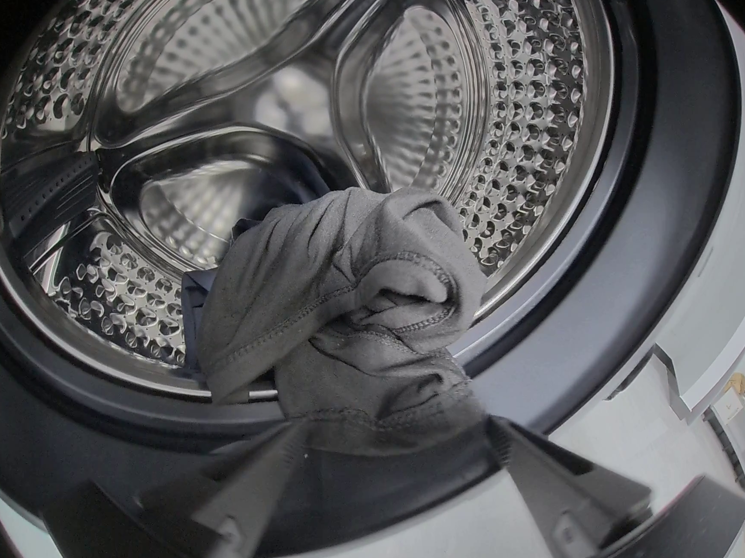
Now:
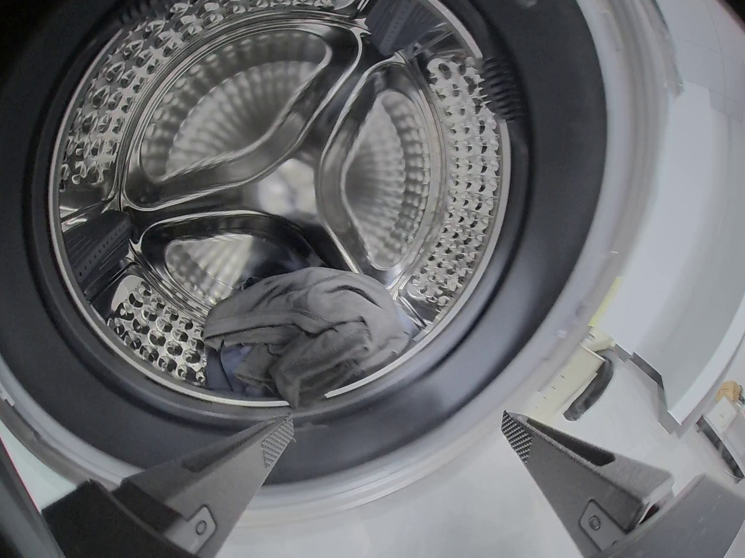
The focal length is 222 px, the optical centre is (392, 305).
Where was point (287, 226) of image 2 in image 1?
[292, 147]
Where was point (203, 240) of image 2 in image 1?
[185, 176]
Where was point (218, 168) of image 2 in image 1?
[202, 81]
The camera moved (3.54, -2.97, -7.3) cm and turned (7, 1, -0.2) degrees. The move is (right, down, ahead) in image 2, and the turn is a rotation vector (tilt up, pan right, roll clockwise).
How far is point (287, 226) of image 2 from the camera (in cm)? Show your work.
In image 1: (292, 147)
Lens distortion: too large to triangulate
Estimated depth ≈ 28.9 cm
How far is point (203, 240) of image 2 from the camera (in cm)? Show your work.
In image 1: (185, 176)
Lens distortion: too large to triangulate
Estimated depth ≈ 25.3 cm
